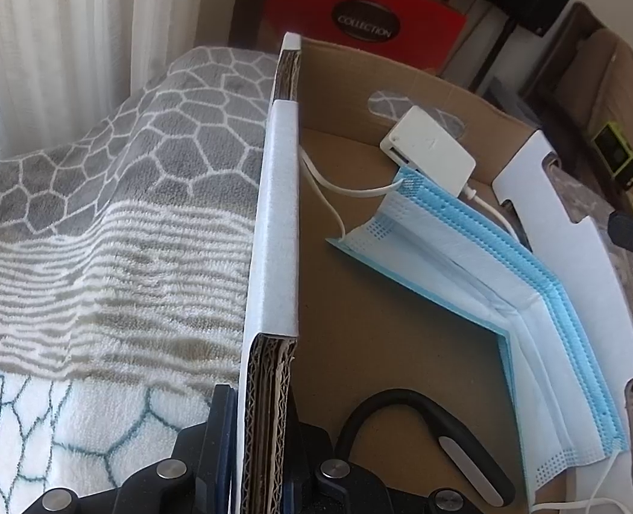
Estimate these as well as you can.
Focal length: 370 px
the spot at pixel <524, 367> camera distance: 15.2 cm
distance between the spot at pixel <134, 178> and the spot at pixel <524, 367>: 21.1 cm
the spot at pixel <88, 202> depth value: 20.1 cm
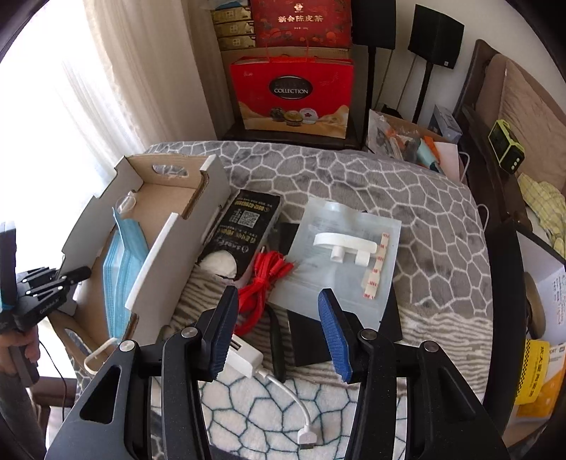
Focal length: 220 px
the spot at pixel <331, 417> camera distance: 13.2 cm
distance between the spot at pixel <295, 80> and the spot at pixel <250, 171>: 37.2 cm
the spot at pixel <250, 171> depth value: 28.3 cm
